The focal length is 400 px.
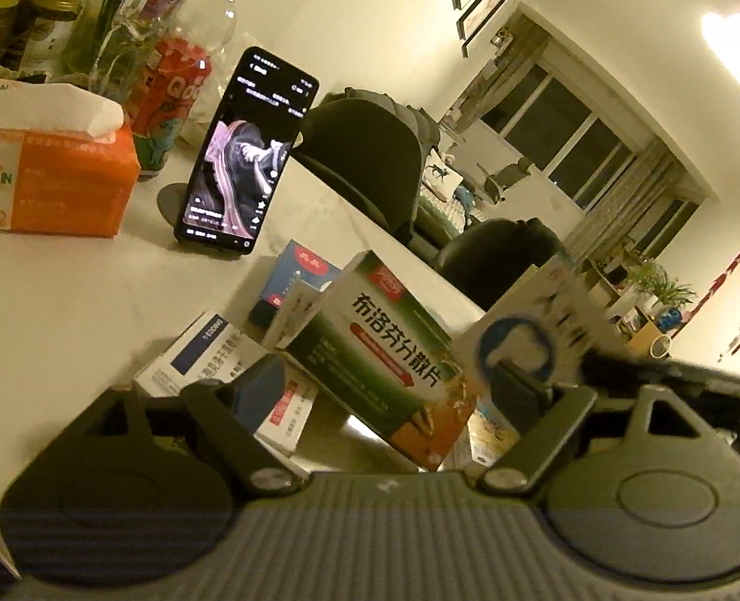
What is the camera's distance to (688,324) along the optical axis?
2.506m

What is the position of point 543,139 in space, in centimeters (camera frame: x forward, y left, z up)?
(427.3, -211.9, 195.8)

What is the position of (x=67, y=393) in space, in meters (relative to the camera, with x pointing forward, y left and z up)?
(0.157, 0.154, -0.051)

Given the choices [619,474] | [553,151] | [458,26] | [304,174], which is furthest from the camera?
[553,151]

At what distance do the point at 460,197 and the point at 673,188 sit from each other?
2.935 m

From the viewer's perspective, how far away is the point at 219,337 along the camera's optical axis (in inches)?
8.58

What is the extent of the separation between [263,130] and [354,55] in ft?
3.582

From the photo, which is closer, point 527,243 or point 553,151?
point 527,243

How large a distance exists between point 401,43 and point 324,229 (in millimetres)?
1366

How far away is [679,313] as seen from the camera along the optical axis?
258.5 centimetres

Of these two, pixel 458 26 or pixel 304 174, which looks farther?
pixel 458 26

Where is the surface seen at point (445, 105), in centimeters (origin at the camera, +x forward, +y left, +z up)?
(342.3, -70.5, 184.2)

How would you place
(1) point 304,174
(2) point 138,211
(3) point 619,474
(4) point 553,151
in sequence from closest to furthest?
(3) point 619,474, (2) point 138,211, (1) point 304,174, (4) point 553,151

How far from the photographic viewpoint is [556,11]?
8.707 ft

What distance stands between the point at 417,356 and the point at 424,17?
5.469 feet

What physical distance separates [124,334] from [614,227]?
5057mm

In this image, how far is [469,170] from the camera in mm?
4304

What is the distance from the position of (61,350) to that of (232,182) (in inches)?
7.04

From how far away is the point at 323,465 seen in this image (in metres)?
0.233

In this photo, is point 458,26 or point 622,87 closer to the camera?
point 458,26

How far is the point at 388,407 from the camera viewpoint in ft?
0.819

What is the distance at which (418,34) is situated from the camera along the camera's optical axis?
1.489m

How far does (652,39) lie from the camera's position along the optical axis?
6.896 ft
